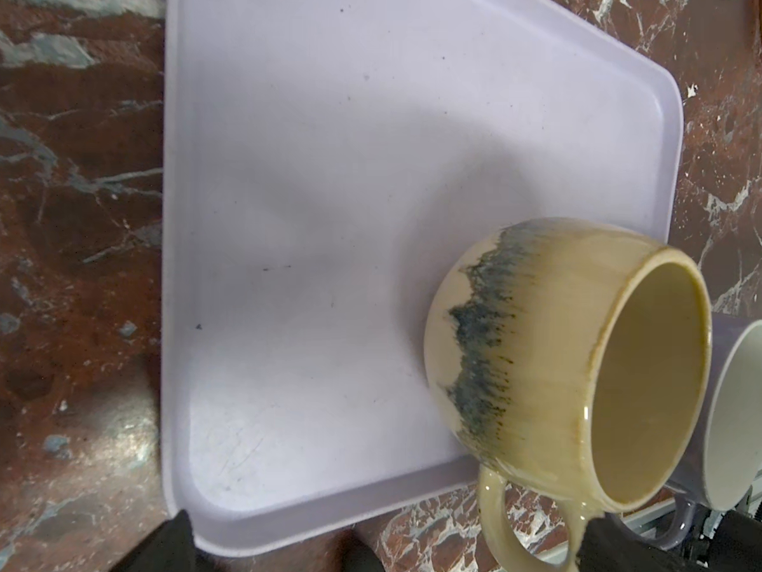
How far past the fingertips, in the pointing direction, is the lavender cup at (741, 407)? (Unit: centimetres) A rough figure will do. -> 12 centimetres.
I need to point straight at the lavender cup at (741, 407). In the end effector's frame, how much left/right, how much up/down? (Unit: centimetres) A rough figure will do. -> 20 centimetres right; 7 centimetres down.
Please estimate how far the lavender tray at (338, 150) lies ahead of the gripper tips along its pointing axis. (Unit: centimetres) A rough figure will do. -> 11 centimetres.
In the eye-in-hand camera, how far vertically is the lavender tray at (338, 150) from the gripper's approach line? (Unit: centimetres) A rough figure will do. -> 6 centimetres up.
